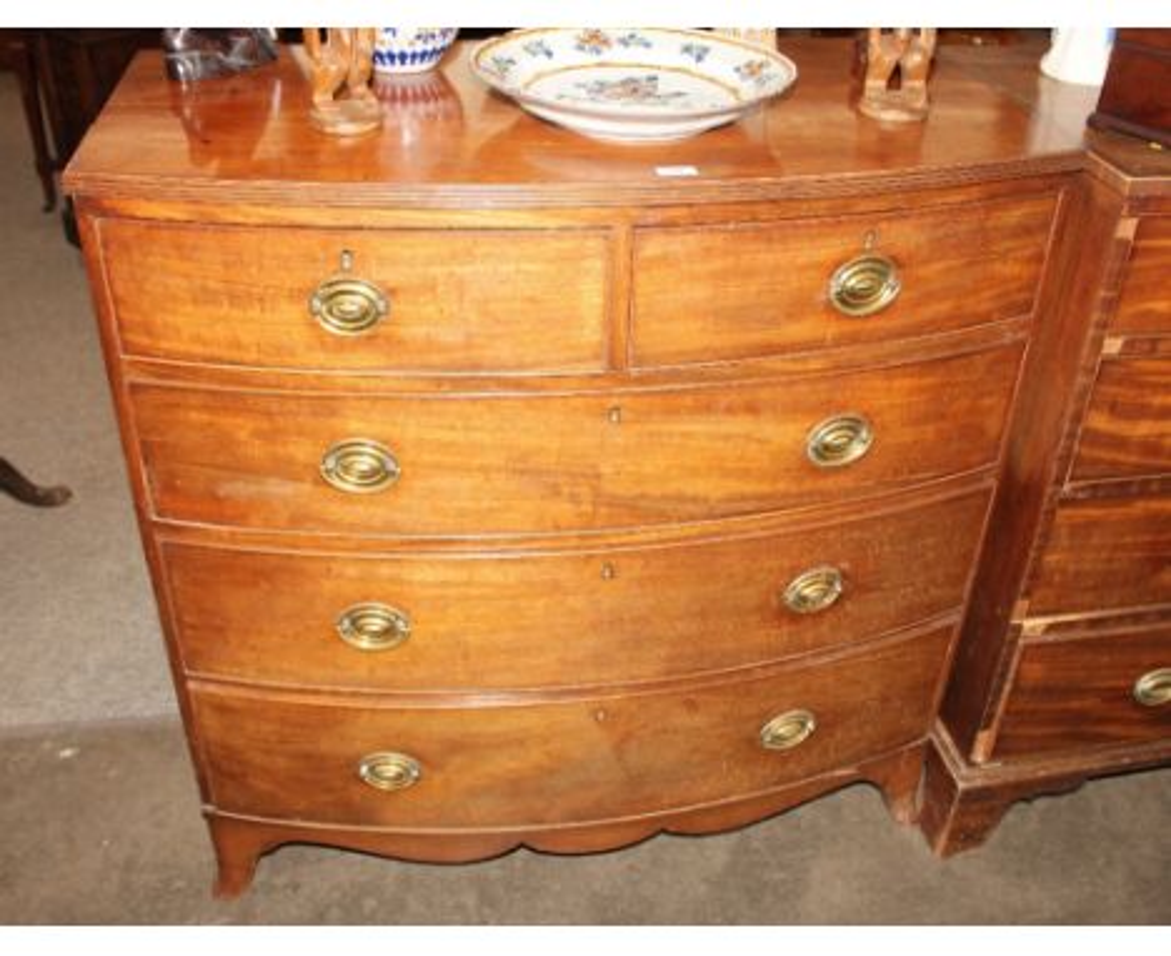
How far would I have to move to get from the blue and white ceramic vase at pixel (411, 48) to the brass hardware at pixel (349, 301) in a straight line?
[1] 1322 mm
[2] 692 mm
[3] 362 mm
[3]
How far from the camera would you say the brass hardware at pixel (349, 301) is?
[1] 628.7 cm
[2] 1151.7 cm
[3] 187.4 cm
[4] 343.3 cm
[3]
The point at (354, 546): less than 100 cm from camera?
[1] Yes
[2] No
[2]
